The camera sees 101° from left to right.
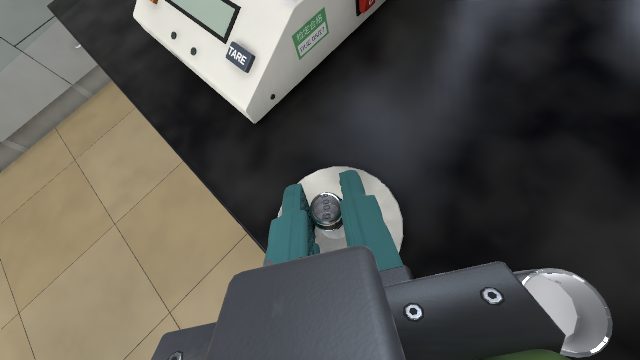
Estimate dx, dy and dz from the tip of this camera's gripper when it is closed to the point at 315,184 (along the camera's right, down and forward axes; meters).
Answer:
(-0.007, -0.007, 0.046)

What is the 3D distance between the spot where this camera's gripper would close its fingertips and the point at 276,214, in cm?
8.4

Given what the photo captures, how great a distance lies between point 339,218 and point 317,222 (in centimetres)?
1.2

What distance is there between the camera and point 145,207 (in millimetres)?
1241

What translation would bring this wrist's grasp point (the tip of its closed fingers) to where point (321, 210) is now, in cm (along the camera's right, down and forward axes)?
(-0.3, 0.6, -1.6)

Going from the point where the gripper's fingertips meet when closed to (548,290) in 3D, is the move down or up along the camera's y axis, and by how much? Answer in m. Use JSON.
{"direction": "down", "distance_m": 0.059}

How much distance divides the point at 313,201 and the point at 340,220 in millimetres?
19

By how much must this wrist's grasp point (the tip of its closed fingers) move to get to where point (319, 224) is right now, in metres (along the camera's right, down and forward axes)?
(-0.004, 0.015, -0.007)

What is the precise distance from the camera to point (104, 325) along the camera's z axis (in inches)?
42.24

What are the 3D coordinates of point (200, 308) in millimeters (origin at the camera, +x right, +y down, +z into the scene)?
(-460, 495, 1027)

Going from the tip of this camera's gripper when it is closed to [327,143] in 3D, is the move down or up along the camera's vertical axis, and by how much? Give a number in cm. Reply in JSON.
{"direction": "up", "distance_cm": 4.4}

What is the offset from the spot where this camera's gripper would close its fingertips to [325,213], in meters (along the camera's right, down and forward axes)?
(-0.001, 0.008, -0.017)

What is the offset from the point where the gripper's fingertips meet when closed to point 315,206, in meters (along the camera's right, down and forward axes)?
(-0.006, 0.004, -0.014)

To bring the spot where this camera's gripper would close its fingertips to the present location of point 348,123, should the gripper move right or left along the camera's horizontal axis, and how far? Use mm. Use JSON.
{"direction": "right", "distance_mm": 23}

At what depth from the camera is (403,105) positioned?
244 millimetres

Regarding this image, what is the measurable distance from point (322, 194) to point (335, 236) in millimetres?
35

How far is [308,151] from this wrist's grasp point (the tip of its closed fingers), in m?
0.10

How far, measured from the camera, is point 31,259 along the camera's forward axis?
1.25m

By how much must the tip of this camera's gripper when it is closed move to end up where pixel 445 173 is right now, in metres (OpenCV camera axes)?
(0.098, -0.015, 0.057)

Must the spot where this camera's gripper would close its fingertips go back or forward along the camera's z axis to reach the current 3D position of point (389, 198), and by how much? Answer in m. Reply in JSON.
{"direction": "forward", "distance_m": 0.027}
